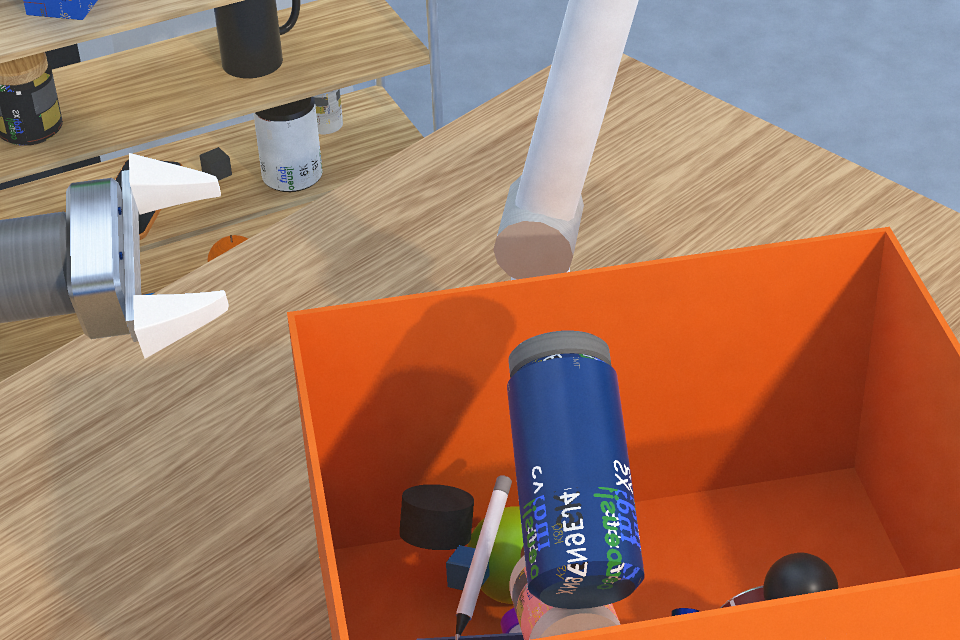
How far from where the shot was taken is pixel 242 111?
211.4 cm

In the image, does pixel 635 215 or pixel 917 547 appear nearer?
pixel 917 547

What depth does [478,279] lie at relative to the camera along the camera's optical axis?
1.544 metres

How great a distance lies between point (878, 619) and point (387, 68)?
130.4cm

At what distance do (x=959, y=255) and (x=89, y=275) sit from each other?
2.576 ft

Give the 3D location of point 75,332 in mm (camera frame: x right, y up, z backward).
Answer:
(-498, -15, -2273)

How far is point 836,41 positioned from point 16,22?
1.735 m

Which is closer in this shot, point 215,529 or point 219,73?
point 215,529

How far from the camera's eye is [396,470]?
1.271 meters

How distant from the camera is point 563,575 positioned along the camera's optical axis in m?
1.014

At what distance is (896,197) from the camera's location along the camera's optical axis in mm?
1612

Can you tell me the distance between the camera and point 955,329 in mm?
1473

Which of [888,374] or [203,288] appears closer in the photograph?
[888,374]

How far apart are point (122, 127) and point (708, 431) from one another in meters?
1.018

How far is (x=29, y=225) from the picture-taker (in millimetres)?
1100

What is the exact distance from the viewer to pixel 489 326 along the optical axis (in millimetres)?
1204

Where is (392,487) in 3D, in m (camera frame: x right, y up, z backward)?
(-0.061, -0.116, -1.280)
